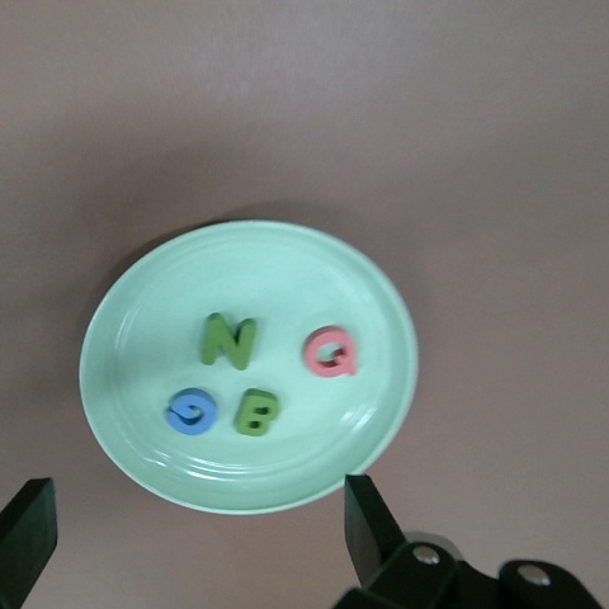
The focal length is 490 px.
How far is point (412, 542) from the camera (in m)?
0.108
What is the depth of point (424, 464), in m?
0.351
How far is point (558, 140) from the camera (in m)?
0.269
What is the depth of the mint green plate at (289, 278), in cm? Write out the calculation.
Actual span ≈ 19.6 cm
Edges: (80, 367), (416, 367)
Span in the image = 416 − 80 = 336 px
Distance = focal length × actual span ÷ span in the image = 490 × 19.6 ÷ 336 = 28.6 cm
